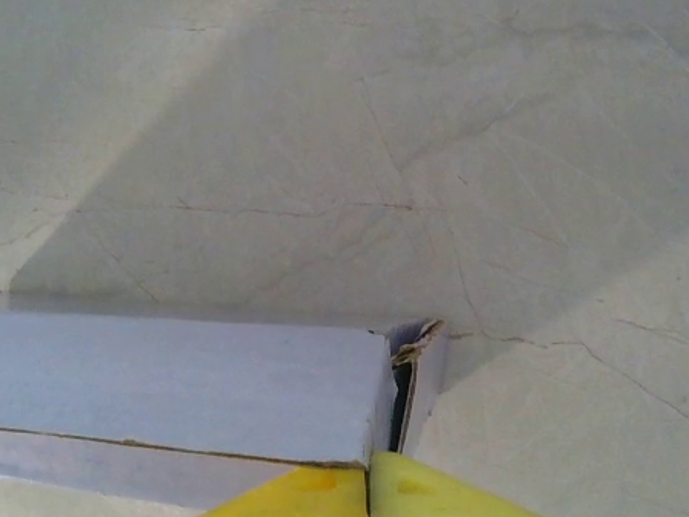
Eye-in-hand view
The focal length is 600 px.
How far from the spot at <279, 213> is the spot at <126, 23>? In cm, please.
11.8 cm
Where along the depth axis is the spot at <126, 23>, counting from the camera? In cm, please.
27.7 cm
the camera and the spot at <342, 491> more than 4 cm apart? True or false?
True
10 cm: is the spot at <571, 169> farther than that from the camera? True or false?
True
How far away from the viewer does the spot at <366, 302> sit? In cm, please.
24.1 cm
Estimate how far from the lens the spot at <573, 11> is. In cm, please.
23.3 cm
